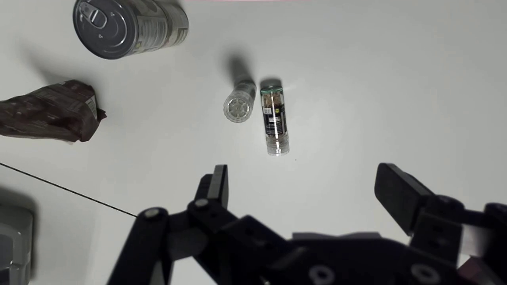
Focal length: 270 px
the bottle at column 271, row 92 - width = 4.1 cm
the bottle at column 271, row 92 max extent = 13.7 cm
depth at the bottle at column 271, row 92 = 49.6 cm
